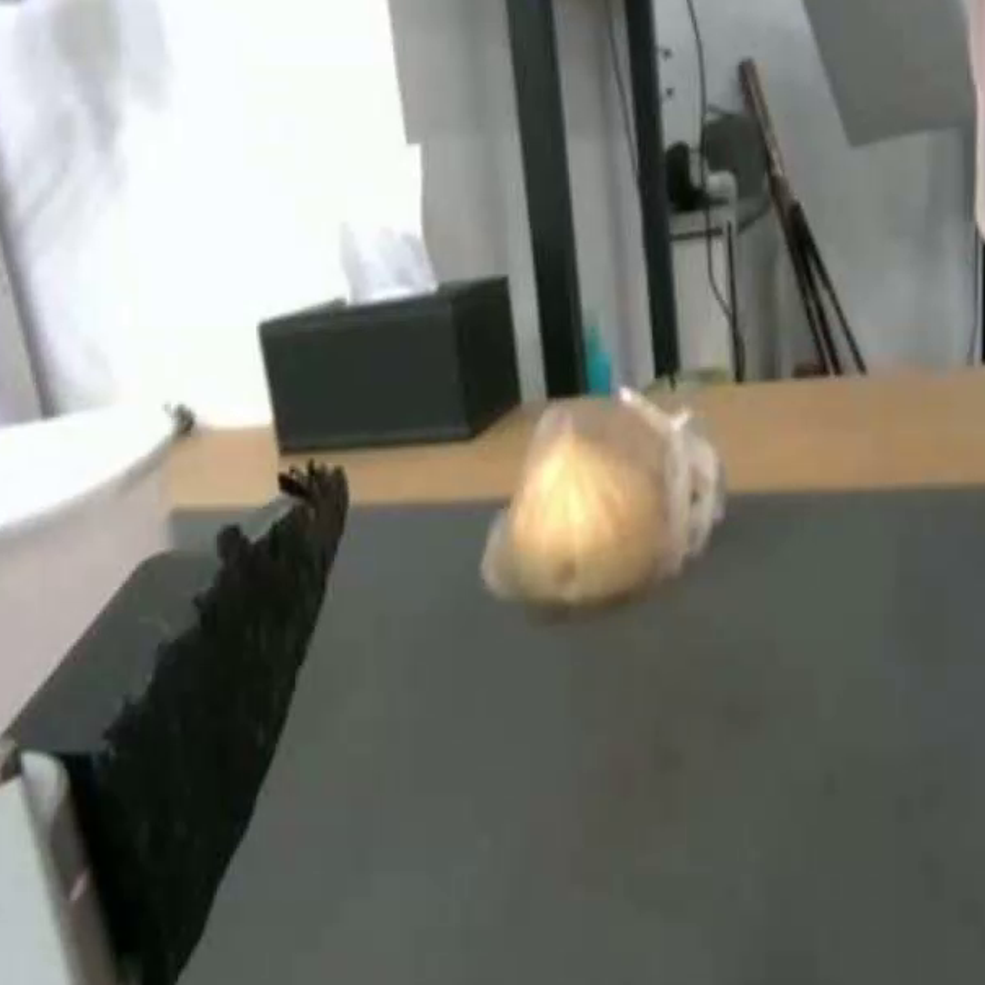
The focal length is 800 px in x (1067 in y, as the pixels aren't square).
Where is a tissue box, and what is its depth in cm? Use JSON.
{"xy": [393, 371], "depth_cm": 69.2}
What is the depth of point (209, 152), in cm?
84.5
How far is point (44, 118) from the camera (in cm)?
89.4
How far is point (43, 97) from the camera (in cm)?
88.7
